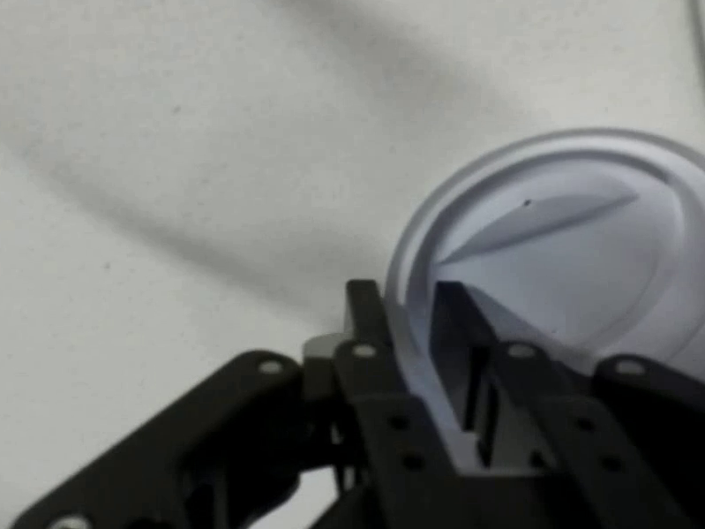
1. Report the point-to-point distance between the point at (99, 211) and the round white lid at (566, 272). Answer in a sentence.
The 3D distance between the point at (99, 211) and the round white lid at (566, 272) comes to 12.1 centimeters.
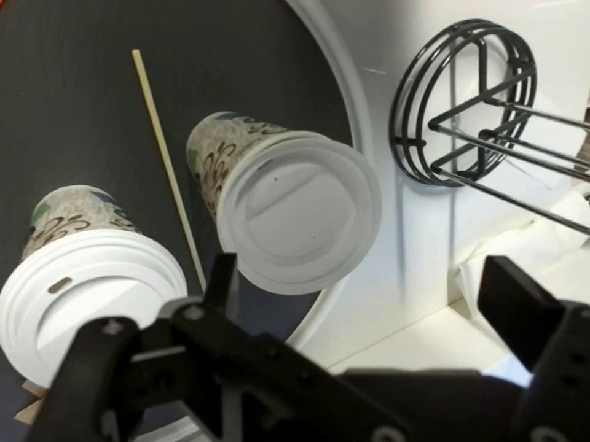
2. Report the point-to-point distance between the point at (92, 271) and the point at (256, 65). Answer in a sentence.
The 3D distance between the point at (92, 271) and the point at (256, 65) comes to 19.7 centimeters.
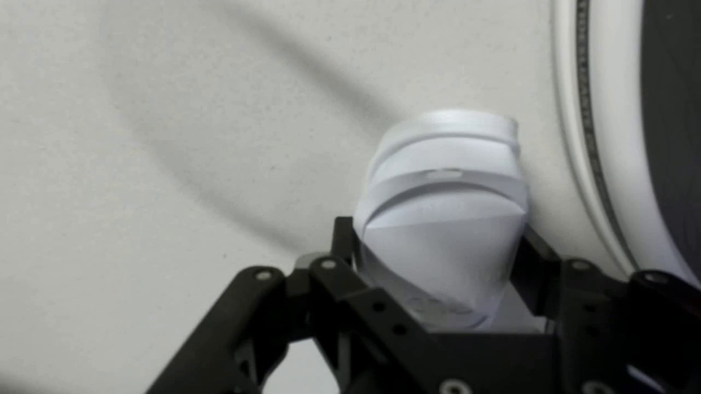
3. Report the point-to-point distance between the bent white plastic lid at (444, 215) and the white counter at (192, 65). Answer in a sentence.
The 3D distance between the bent white plastic lid at (444, 215) and the white counter at (192, 65) comes to 10.2 centimeters.
